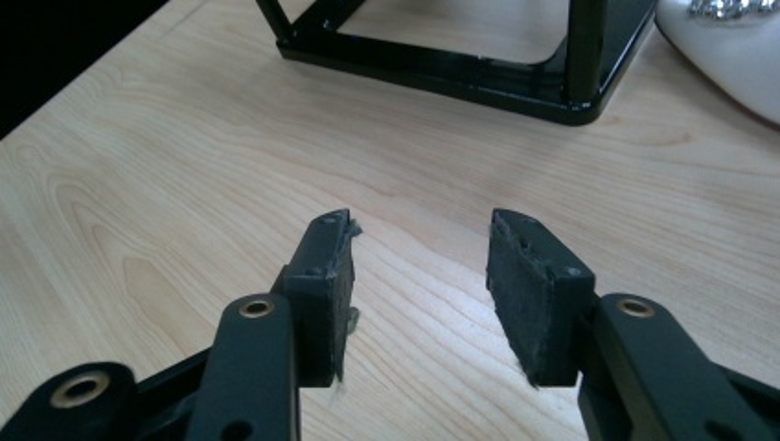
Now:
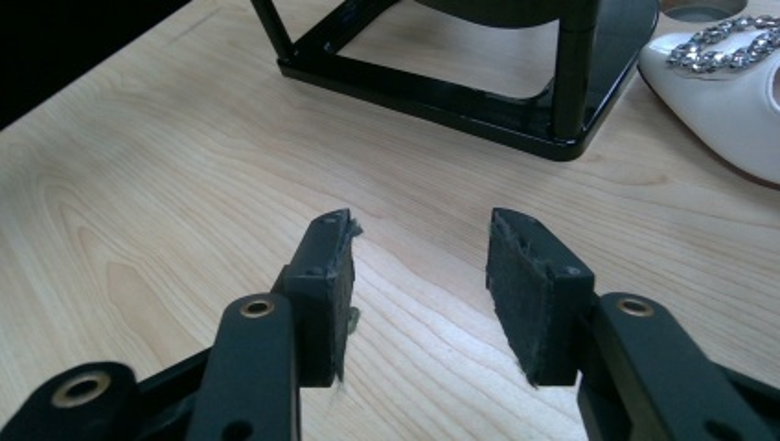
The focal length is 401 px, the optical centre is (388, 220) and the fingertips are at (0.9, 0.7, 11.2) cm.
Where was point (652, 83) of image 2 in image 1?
[671, 37]
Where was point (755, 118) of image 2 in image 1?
out of view
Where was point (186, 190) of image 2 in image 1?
[195, 181]
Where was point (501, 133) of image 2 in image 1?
[512, 101]
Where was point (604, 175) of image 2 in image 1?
[623, 137]
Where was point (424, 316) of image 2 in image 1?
[443, 293]
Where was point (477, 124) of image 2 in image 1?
[486, 93]
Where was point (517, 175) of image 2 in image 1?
[531, 143]
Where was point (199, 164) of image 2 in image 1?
[206, 154]
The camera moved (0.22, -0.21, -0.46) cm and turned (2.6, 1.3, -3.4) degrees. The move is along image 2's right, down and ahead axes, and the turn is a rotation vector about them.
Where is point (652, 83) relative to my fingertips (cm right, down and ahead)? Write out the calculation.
In image 1: (671, 37)
Lens distortion: small
Without the rotation = (671, 37) rotated by (-2.6, -1.3, 3.4) degrees = (662, 77)
Parallax in x = 662 - 652 = 10 px
Pixels from centre = 662 - 388 = 274 px
Depth = (focal length × move right - pixels from centre × move ahead) / parallax = (401 × 0.22 - 274 × (-0.46)) / 10 = (88.22 - (-126.04)) / 10 = 214.26 / 10 = 21.4 cm
Right of the camera = (x - centre x) × depth / focal length = (652 - 388) × 21.4 / 401 = 14.1 cm
Down from the camera = (y - centre y) × depth / focal length = (83 - 220) × 21.4 / 401 = -7.3 cm
Offset = (right, down, depth) - fingertips = (14.1, -7.3, 21.4) - (0.9, 0.7, 11.2) = (13.2, -8.0, 10.2) cm
Would closing now pinch that exact spot? no
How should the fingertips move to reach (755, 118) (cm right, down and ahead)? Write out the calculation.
In image 1: out of view, so can't triangulate
Depth ≈ 17.5 cm
Right of the camera = (x - centre x) × depth / focal length = (755 - 388) × 17.5 / 401 = 16.0 cm
Down from the camera = (y - centre y) × depth / focal length = (118 - 220) × 17.5 / 401 = -4.5 cm
Offset = (right, down, depth) - fingertips = (16.0, -4.5, 17.5) - (0.9, 0.7, 11.2) = (15.1, -5.2, 6.3) cm
Would closing now pinch that exact spot? no
